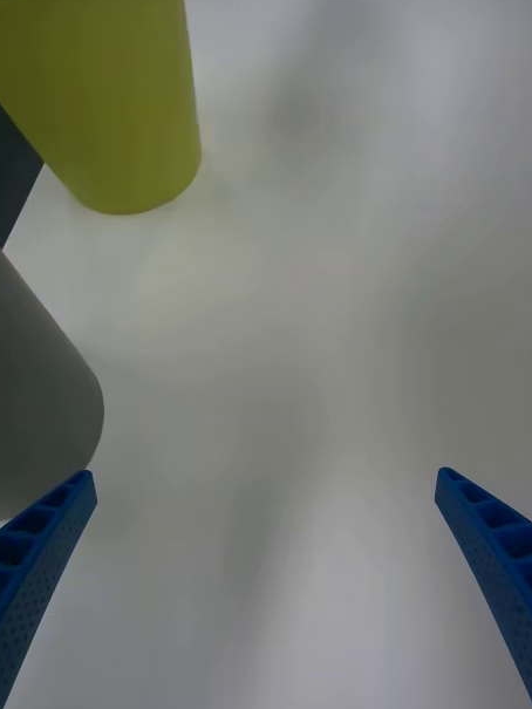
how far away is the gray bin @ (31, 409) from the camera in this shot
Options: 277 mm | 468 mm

277 mm

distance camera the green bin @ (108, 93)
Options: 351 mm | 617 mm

351 mm

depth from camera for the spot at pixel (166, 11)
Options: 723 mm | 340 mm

340 mm

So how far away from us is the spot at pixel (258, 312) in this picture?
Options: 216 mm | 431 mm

431 mm

